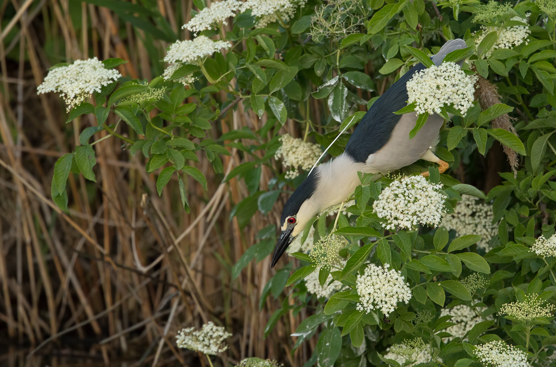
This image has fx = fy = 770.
Give me the range from the camera to the bird perched on branch. No need to be exact.
About 1.5 meters
From where this photo was taken, how far away is the point at (532, 247)? No need to be exact.
About 1.4 meters
Kindly provide the distance between the bird perched on branch near (366, 154) and the point at (361, 4). No need to be exact.
About 0.3 meters
The point at (325, 53) is how far from the camera? No need to be exact.
About 1.7 meters
What's the distance from my viewpoint to the point at (340, 186)? No need to be exact.
About 1.5 meters
